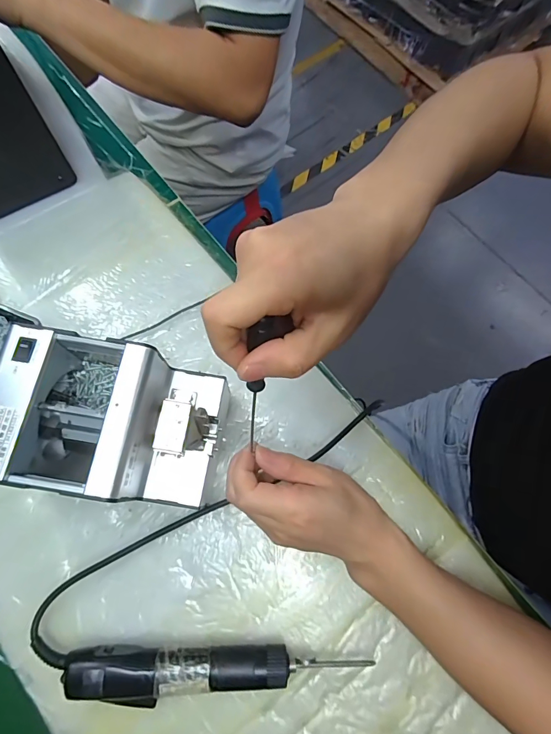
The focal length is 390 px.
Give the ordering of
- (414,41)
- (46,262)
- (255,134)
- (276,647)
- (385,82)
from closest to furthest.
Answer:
1. (276,647)
2. (46,262)
3. (255,134)
4. (414,41)
5. (385,82)

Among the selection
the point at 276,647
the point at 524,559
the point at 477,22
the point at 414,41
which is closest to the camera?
the point at 276,647

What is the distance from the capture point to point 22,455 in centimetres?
31.6

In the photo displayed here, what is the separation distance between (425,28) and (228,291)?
5.924 feet

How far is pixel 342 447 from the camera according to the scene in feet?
1.45

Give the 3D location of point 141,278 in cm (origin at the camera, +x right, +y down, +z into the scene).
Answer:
(-17.3, -11.4, 50.0)

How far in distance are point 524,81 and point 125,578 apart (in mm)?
544

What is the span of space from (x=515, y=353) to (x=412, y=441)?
943 mm

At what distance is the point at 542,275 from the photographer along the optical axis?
4.361 feet

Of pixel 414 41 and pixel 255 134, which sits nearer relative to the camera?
pixel 255 134

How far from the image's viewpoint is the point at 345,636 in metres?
0.39

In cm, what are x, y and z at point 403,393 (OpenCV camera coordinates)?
(41.2, 8.6, 124.4)

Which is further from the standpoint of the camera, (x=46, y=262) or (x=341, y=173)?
(x=341, y=173)

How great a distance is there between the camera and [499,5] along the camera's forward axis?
126.1 cm

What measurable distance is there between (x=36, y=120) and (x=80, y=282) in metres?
0.19

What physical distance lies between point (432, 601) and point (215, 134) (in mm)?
757

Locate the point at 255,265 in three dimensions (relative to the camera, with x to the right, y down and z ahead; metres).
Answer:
(-0.010, -0.048, 0.183)

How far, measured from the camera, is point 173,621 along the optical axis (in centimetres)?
38.5

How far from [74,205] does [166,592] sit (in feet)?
1.62

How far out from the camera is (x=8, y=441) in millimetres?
292

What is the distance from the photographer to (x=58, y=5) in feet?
1.34

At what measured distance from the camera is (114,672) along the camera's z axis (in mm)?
343
